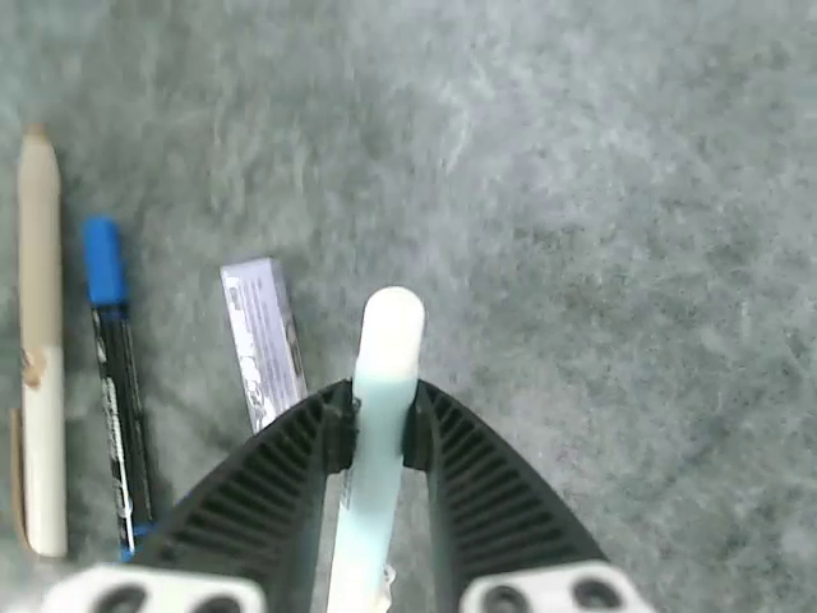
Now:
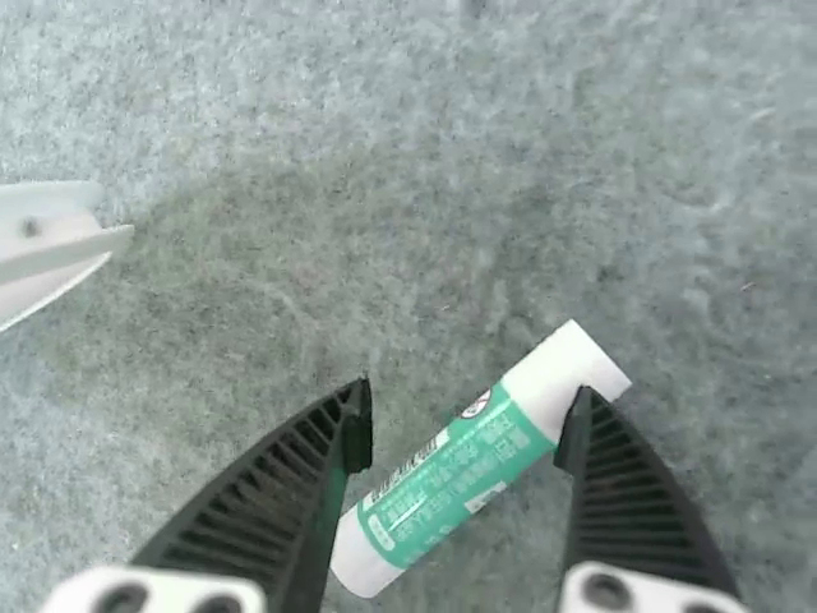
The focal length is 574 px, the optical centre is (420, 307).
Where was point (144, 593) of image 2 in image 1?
on the gripper
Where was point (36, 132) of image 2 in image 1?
out of view
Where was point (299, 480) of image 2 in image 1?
on the gripper
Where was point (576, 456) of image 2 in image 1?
on the gripper
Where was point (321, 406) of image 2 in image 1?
on the gripper
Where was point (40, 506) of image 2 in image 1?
out of view
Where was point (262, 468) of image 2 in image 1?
on the gripper
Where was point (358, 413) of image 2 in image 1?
on the gripper
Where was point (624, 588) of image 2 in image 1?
on the gripper
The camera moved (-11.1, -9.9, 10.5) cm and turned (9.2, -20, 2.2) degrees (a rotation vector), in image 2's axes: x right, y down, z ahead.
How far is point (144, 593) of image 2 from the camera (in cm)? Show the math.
Same point in image 1: it moves with the camera, so can't triangulate
Estimated depth ~ 7.3 cm
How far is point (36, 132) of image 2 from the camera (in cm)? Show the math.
Same point in image 1: out of view, so can't triangulate
Estimated depth ~ 29.5 cm
